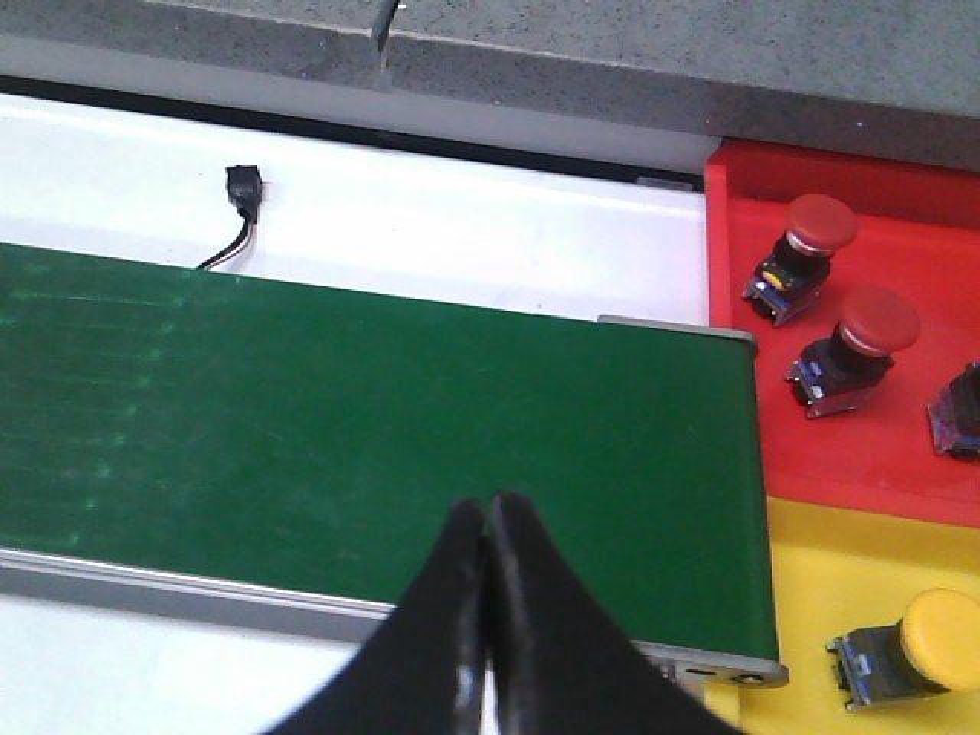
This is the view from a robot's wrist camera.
Turn this picture through a full turn: is the yellow button located at column 940, row 623 then on the left or right of it? -> Right
Would nudging the camera leftward bring the red tray located at column 862, row 460 closer to the middle of the view? -> No
